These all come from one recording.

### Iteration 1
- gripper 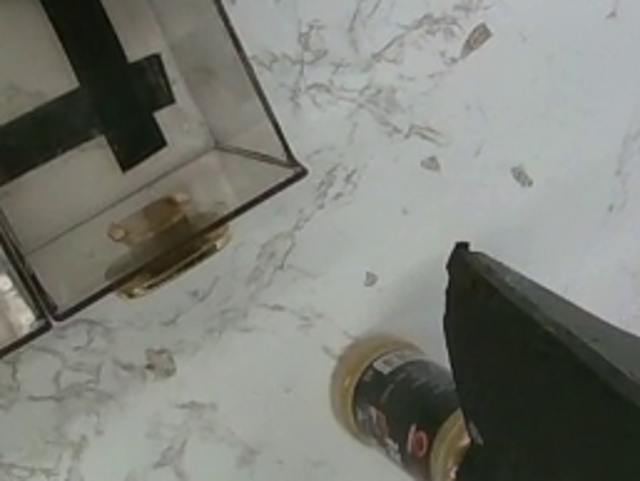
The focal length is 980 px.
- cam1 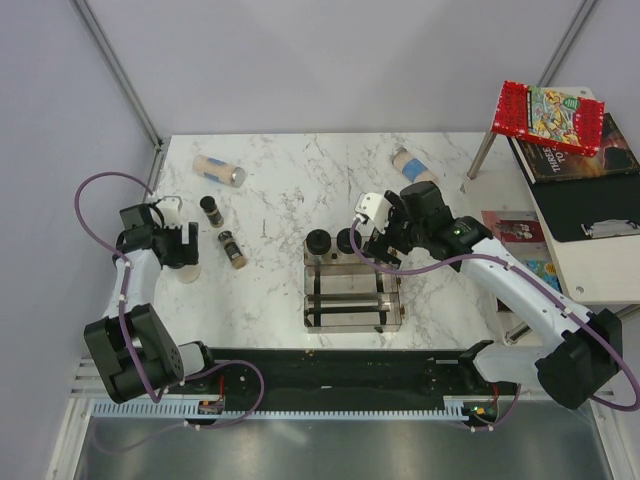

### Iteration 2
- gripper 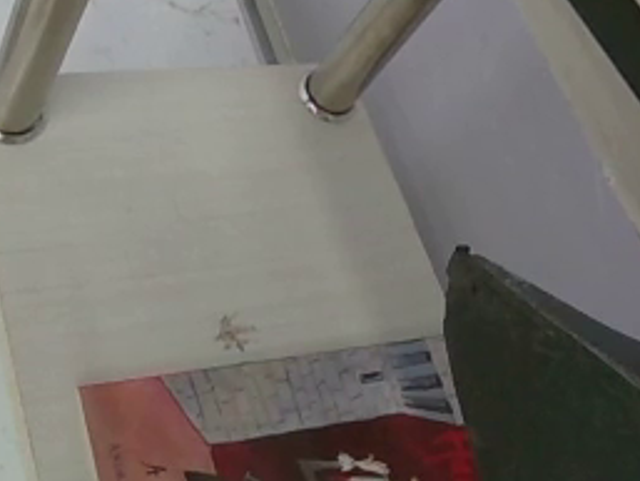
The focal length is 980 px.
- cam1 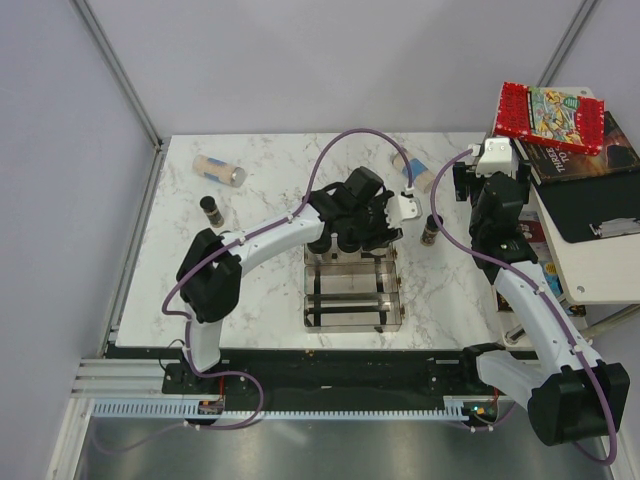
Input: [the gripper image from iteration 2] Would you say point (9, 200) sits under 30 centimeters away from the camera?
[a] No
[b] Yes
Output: [a]
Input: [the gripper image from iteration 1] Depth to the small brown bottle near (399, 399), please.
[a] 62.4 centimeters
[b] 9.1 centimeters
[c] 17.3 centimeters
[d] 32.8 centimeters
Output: [d]
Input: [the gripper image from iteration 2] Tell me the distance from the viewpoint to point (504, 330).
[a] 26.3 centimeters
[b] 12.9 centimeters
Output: [b]
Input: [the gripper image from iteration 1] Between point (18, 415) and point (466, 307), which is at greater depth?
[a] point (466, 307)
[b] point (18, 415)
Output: [b]
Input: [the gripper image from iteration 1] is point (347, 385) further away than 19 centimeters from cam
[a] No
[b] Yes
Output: [b]
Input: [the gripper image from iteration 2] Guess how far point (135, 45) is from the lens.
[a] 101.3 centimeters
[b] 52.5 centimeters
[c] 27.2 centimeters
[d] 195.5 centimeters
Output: [b]
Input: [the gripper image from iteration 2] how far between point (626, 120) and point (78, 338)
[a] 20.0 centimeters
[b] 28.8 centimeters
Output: [b]
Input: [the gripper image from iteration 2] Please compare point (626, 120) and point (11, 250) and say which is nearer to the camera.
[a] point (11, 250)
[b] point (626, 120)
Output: [b]
